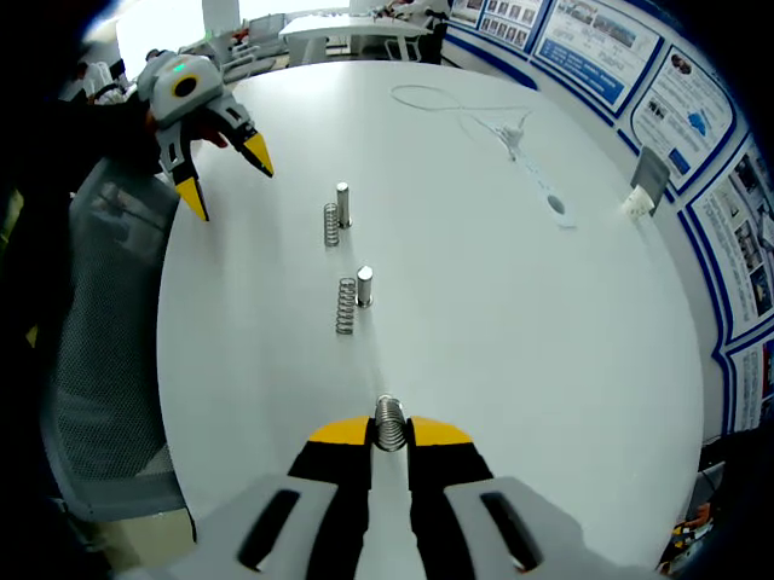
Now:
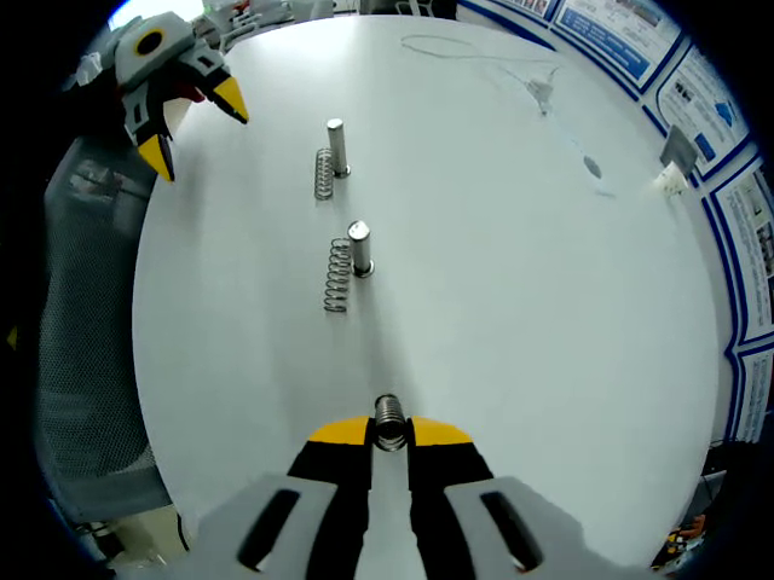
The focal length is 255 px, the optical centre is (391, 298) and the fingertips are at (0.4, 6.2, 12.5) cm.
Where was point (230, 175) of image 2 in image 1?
[244, 213]
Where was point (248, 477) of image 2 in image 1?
[249, 479]
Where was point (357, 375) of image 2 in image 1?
[362, 384]
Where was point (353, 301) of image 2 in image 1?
[358, 327]
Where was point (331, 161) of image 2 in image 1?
[336, 214]
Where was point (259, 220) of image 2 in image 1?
[278, 259]
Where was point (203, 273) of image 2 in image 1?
[228, 301]
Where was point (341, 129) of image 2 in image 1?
[347, 191]
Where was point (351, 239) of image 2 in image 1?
[357, 279]
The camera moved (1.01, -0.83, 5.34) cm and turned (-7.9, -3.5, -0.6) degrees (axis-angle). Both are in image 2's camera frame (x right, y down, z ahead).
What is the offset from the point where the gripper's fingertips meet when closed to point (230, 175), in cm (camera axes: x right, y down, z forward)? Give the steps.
Same point in image 1: (244, 213)
Lens distortion: too large to triangulate
Depth by eye: about 19.7 cm
Right of the camera: about -16.2 cm
Down from the camera: about -12.4 cm
Offset = (right, down, depth) - fingertips = (-16.2, -12.4, 19.7) - (0.4, 6.2, 12.5) = (-16.6, -18.6, 7.2) cm
Is that point where the fingertips would close? no
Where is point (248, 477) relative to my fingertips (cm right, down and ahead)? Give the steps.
Same point in image 1: (249, 479)
Lens distortion: too large to triangulate
Depth by eye: about 13.8 cm
Right of the camera: about -11.1 cm
Down from the camera: about 13.9 cm
Offset = (right, down, depth) - fingertips = (-11.1, 13.9, 13.8) - (0.4, 6.2, 12.5) = (-11.5, 7.7, 1.3) cm
Is that point where the fingertips would close? no
